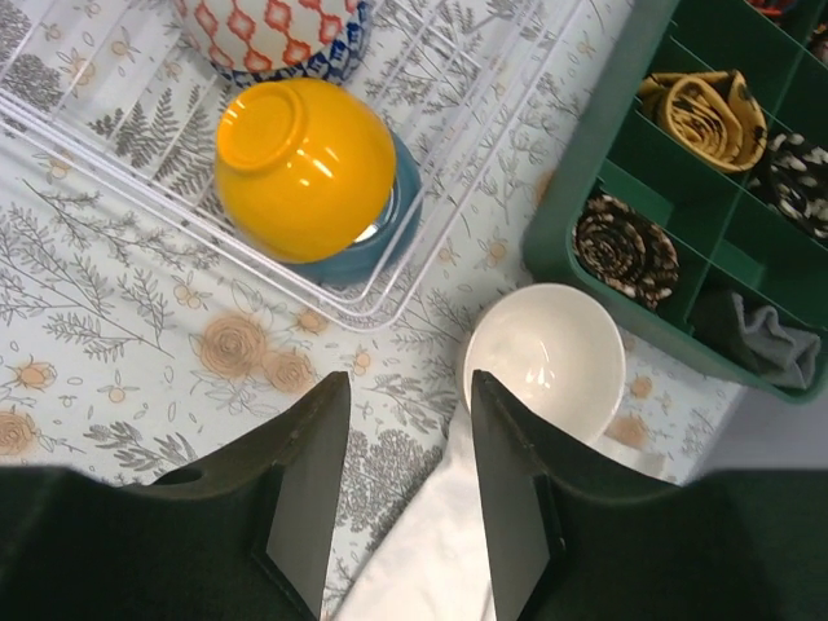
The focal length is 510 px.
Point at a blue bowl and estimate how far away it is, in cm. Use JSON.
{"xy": [349, 265], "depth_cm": 30.9}
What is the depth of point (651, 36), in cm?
33.1
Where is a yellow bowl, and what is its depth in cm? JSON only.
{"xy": [305, 162], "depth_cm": 26.2}
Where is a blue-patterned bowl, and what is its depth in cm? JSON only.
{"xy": [331, 65], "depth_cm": 30.8}
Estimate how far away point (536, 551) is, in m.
0.072
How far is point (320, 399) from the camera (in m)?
0.117
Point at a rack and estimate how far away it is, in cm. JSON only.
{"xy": [133, 122], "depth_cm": 32.1}
